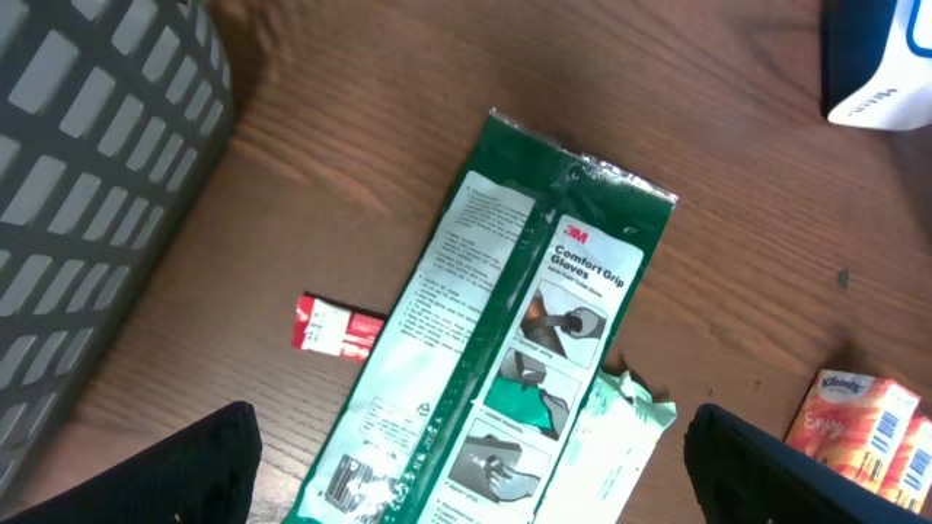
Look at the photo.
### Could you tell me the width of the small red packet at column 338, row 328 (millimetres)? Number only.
31

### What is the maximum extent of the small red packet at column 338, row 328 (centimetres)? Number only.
5.3

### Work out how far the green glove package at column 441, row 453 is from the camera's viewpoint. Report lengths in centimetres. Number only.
28.3

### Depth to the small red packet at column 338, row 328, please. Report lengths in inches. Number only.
11.9

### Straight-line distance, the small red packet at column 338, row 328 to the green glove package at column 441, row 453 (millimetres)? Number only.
101

